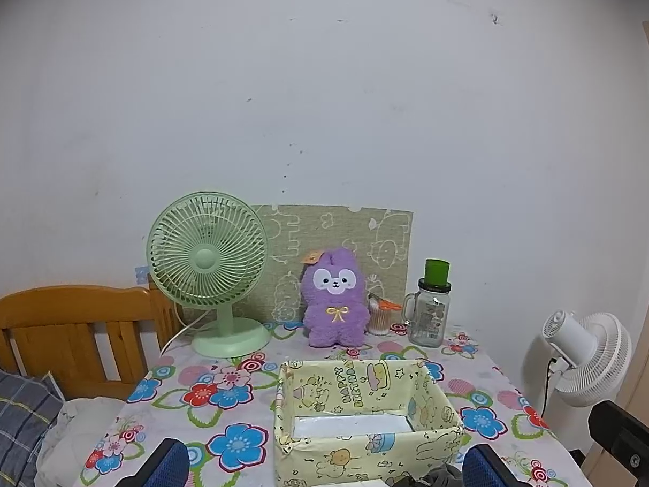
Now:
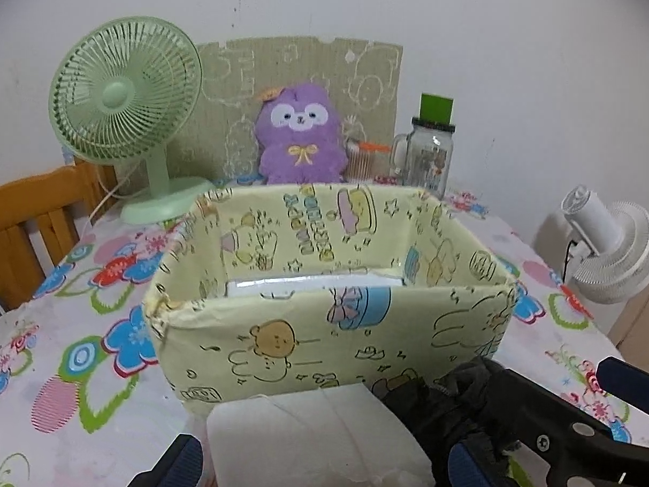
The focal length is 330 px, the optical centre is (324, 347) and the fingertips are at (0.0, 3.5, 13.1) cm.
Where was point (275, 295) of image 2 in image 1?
[343, 438]
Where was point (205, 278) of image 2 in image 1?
[289, 417]
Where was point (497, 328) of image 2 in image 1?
[453, 448]
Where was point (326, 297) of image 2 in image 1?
[365, 438]
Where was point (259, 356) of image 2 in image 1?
[331, 464]
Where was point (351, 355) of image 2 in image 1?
[375, 465]
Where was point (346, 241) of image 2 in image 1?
[371, 394]
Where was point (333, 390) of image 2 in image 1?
[366, 482]
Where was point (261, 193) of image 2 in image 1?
[321, 365]
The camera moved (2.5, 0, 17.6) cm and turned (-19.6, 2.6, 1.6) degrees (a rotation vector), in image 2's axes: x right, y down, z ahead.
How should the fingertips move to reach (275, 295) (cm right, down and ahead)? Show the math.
Match in image 1: (343, 438)
Lens distortion: small
Corrected for the turn = (343, 438) rotated by (19.6, -2.6, -1.6) degrees = (328, 322)
Shift in x = 328 − 275 = 53 px
Pixels from centre = 328 − 324 = 4 px
Depth = (focal length × move right − pixels from centre × move ahead) / shift = (330 × 2.5 − 4 × 17.6) / 53 = (825 − 70.4) / 53 = 754.6 / 53 = 14.2 cm
Right of the camera = (x − centre x) × depth / focal length = (275 − 324) × 14.2 / 330 = -2.1 cm
Down from the camera = (y − centre y) × depth / focal length = (295 − 347) × 14.2 / 330 = -2.2 cm
Offset = (right, down, depth) − fingertips = (-2.1, -2.2, 14.2) − (0.0, 3.5, 13.1) = (-2.1, -5.7, 1.1) cm
Would closing now pinch that exact spot? no
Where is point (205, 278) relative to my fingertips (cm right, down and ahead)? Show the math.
Match in image 1: (289, 417)
Lens distortion: too large to triangulate
Depth by eye ≈ 22.1 cm
Right of the camera ≈ -8.5 cm
Down from the camera ≈ -5.0 cm
Offset = (right, down, depth) − fingertips = (-8.5, -5.0, 22.1) − (0.0, 3.5, 13.1) = (-8.5, -8.5, 9.0) cm
Would closing now pinch that exact spot? no
